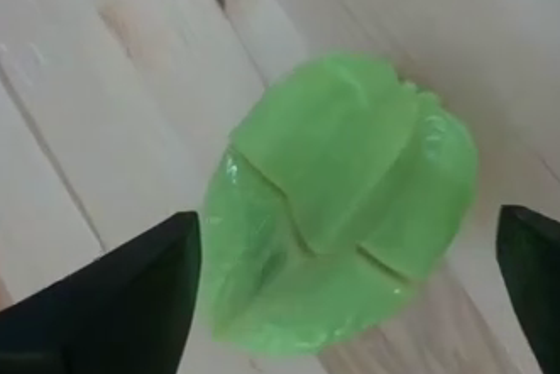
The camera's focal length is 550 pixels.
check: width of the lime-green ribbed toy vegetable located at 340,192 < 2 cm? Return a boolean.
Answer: False
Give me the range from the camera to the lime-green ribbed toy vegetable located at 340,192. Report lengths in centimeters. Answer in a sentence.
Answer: The distance between the lens and the lime-green ribbed toy vegetable located at 340,192 is 11.3 cm.
